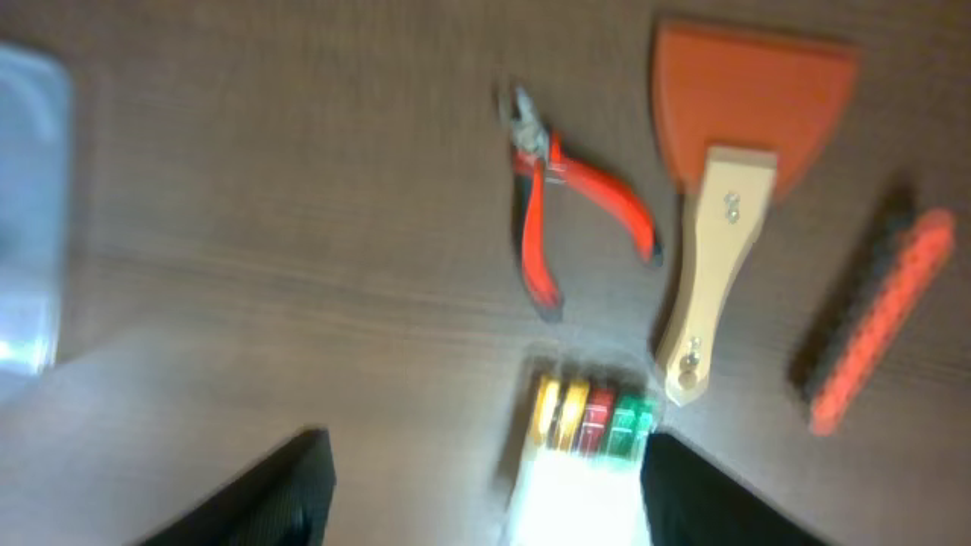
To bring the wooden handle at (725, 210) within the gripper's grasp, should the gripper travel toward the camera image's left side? no
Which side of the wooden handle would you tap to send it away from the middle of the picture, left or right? left
